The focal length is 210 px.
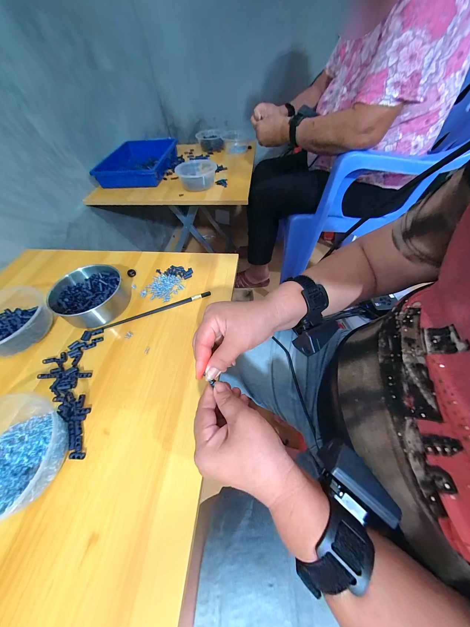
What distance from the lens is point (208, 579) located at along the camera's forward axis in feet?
0.74

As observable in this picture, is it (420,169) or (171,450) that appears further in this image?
(420,169)

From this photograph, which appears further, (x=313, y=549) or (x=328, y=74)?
(x=328, y=74)

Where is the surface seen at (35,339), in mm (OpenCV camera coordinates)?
(-353, 45, 367)

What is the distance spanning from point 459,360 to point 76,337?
50.5cm

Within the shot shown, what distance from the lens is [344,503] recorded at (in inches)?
6.81

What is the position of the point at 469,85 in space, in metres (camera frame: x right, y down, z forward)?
(0.678, -0.661, 0.602)

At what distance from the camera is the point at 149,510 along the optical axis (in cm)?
24.7

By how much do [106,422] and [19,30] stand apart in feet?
2.93

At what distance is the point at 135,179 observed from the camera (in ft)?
2.35

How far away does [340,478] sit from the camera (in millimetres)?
176

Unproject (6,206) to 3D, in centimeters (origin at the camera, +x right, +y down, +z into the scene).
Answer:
(-53.8, -25.2, 48.8)

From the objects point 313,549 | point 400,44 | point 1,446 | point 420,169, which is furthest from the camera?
point 420,169

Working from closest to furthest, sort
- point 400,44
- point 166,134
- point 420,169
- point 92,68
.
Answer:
point 400,44 < point 420,169 < point 92,68 < point 166,134

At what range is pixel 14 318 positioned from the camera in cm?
38.5

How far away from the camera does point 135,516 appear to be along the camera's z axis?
0.24 metres

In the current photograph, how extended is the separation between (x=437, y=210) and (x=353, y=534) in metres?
0.29

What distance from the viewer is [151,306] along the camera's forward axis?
419 mm

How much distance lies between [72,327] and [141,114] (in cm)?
103.7

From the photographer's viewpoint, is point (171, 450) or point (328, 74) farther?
point (328, 74)

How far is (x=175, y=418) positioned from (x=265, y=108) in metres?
0.83

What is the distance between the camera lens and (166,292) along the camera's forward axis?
17.26 inches

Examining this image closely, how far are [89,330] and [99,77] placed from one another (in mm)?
828
